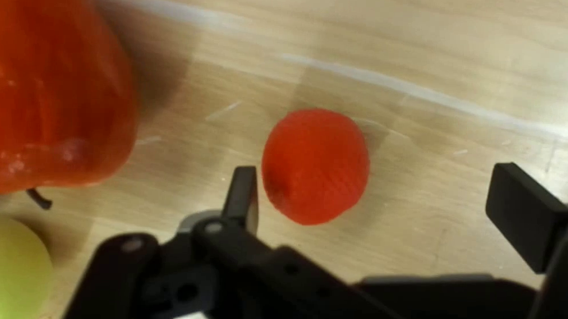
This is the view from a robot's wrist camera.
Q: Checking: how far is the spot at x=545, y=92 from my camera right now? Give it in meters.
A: Close to 0.163 meters.
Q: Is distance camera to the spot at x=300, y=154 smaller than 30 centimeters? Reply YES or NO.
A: YES
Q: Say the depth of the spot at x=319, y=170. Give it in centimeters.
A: 14.5 centimeters.
